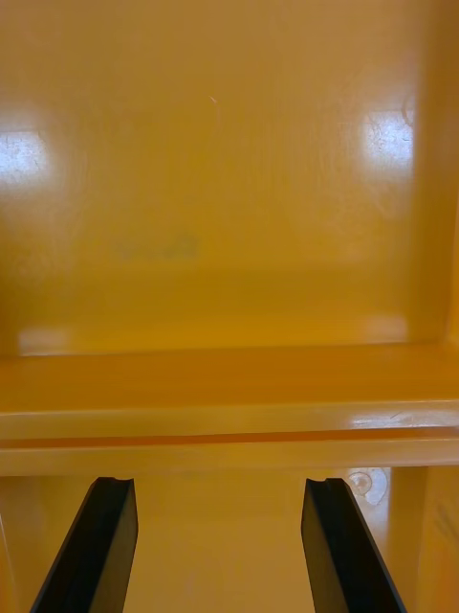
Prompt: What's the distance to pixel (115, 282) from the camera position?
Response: It's 22.9 cm away.

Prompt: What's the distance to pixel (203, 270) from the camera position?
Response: It's 22.7 cm away.

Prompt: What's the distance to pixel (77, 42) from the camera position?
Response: It's 20.0 cm away.

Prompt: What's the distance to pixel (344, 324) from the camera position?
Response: It's 23.3 cm away.

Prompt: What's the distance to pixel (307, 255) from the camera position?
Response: It's 22.4 cm away.

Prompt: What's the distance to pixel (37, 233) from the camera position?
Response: It's 22.4 cm away.

